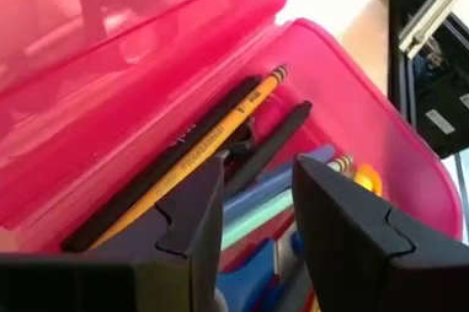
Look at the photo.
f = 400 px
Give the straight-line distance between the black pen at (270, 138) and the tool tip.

4.1 inches

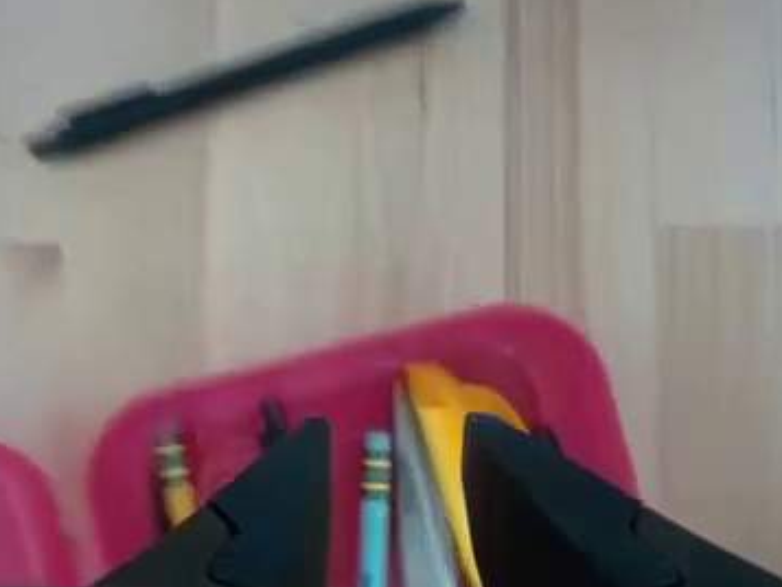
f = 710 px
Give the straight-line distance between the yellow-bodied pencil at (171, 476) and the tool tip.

4.3 inches

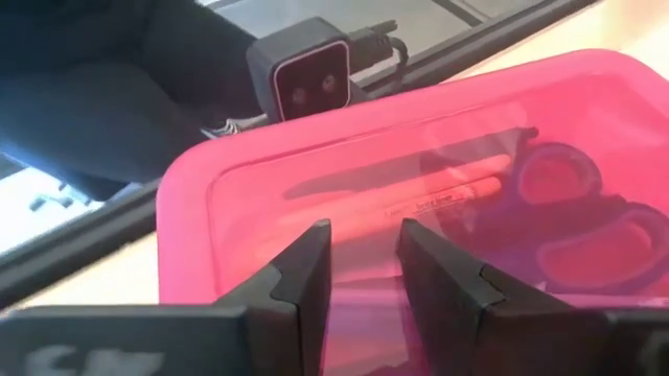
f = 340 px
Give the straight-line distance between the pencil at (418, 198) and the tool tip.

1.7 inches

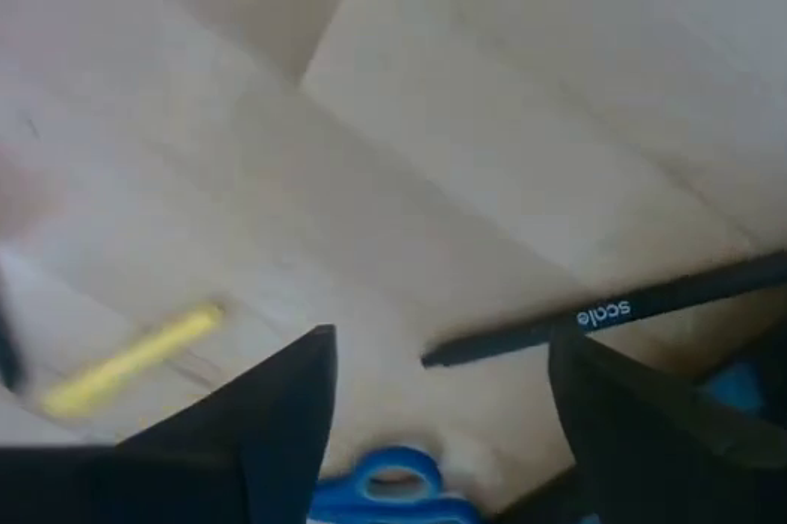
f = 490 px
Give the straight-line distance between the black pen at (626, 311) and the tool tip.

3.5 inches

